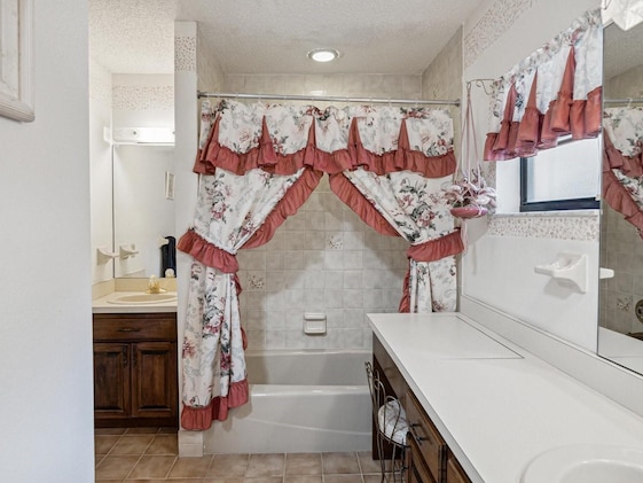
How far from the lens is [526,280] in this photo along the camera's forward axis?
1.62m

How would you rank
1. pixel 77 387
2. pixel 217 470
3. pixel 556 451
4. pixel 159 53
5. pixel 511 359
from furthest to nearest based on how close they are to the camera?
1. pixel 159 53
2. pixel 217 470
3. pixel 511 359
4. pixel 77 387
5. pixel 556 451

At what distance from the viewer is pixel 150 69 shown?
9.36 ft

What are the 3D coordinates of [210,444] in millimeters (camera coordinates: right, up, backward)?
(-677, -1229, -2278)

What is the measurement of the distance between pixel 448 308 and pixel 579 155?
1.11 meters

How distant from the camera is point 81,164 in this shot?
3.45ft

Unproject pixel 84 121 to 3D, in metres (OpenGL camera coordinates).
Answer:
(-0.70, 0.35, -1.07)

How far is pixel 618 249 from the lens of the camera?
1.15 m

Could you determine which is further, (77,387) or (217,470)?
(217,470)

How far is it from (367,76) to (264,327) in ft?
7.01

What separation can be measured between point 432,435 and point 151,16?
245 cm

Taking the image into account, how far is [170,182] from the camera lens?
299 centimetres

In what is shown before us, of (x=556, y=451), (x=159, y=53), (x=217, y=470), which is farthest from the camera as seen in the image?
(x=159, y=53)

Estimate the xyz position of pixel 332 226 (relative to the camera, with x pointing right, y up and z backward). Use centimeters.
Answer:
(9, 12, -297)

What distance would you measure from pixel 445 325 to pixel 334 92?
1936 mm

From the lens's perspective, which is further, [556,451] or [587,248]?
[587,248]

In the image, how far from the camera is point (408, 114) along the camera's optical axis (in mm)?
2183

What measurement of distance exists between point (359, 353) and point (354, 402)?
2.14ft

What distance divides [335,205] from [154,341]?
1.63 m

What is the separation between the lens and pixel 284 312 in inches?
117

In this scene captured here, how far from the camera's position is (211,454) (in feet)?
7.46

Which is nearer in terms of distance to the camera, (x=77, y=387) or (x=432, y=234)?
(x=77, y=387)

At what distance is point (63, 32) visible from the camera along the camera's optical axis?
3.13ft
